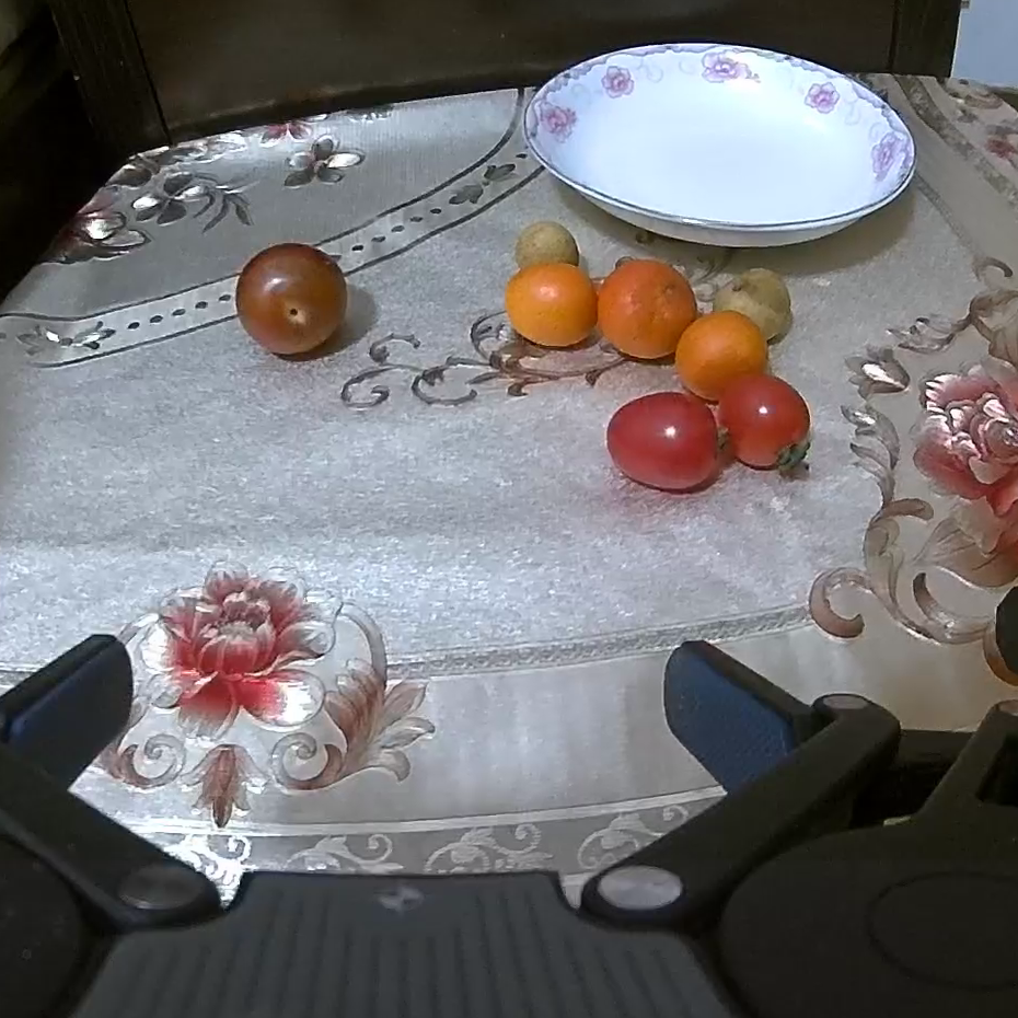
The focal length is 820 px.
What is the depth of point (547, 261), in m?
0.304
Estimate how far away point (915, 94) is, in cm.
38.0
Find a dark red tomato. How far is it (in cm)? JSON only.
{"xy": [661, 439], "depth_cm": 23.2}
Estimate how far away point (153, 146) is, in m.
0.460
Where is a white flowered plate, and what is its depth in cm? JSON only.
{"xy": [704, 142], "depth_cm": 36.2}
